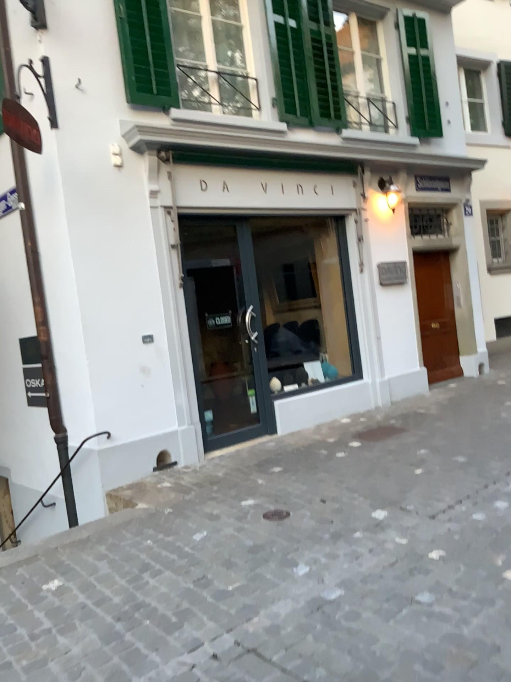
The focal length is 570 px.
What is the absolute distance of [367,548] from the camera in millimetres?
3188

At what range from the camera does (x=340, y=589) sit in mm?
2789

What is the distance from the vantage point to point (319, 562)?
122 inches

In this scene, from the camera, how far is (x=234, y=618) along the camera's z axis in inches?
104

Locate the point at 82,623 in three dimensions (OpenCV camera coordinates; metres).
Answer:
(-0.83, 1.40, 2.74)

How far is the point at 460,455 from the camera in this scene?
4582mm

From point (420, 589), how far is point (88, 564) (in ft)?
6.21

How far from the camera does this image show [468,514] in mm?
3457

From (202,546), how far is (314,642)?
4.00 ft

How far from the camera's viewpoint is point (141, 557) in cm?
339

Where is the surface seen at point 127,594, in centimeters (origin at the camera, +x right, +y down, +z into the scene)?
(-66, 136, 297)

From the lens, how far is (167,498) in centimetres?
440

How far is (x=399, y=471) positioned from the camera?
442 centimetres

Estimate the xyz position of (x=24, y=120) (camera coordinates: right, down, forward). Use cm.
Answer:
(-169, -156, 416)
